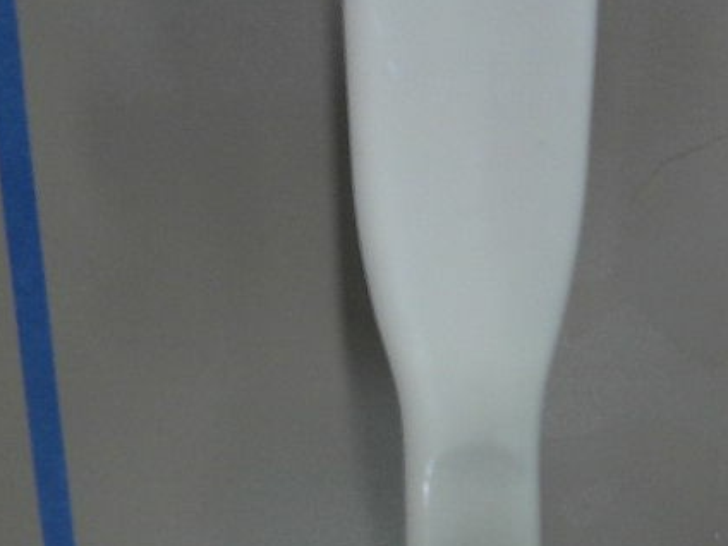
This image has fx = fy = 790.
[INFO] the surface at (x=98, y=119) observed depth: 22.5 cm
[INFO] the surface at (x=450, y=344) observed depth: 12.5 cm
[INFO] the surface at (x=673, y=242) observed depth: 22.6 cm
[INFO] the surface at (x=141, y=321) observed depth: 24.0 cm
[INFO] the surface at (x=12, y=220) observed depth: 23.4 cm
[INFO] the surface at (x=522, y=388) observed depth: 12.6 cm
